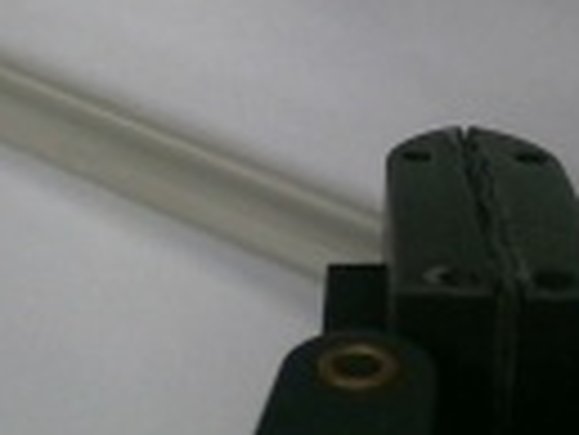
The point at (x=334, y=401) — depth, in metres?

About 0.068m

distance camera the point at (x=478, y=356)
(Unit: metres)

About 0.075m

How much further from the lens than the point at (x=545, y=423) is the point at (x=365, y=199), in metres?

About 0.055m

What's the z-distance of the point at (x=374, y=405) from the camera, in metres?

About 0.067m

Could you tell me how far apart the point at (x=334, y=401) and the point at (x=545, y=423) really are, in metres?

About 0.019m

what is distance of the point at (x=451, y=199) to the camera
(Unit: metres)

About 0.088m

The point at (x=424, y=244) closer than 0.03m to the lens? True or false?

False

